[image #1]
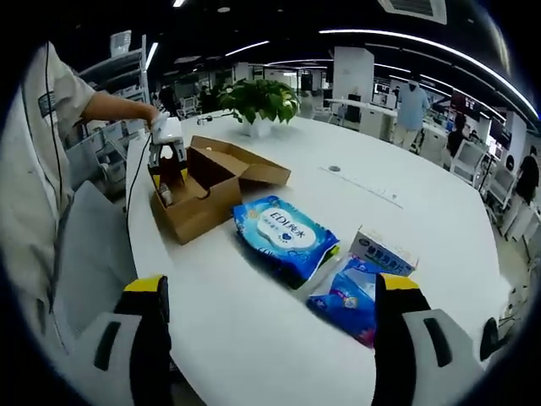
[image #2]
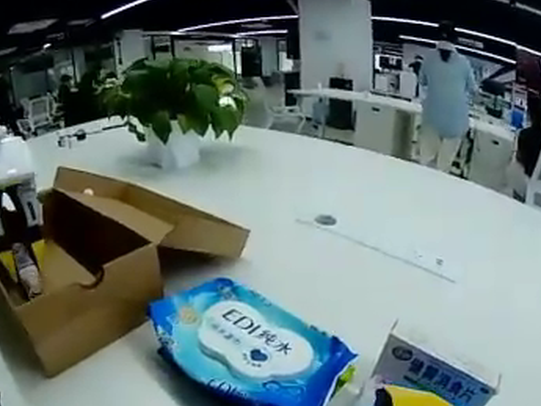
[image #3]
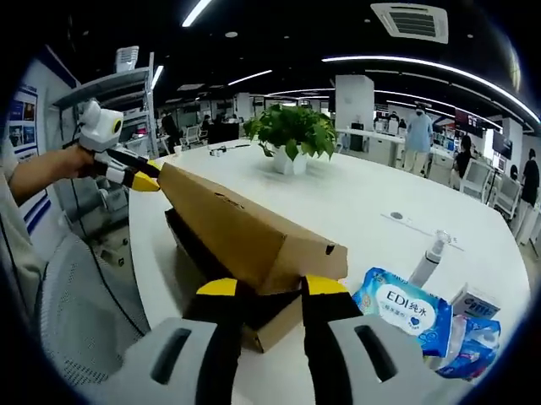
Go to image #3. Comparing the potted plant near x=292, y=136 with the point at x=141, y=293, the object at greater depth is the potted plant near x=292, y=136.
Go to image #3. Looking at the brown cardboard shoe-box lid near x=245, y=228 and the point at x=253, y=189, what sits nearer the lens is the brown cardboard shoe-box lid near x=245, y=228.
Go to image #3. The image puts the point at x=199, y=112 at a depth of 5518 mm.
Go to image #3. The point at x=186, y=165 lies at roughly 962 mm from the camera.
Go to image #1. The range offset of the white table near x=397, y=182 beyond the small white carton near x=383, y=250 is 268 mm.
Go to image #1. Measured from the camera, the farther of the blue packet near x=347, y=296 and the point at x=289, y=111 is the point at x=289, y=111.
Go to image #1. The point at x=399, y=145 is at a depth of 2111 mm.
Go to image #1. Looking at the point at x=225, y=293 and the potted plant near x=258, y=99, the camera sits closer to the point at x=225, y=293.
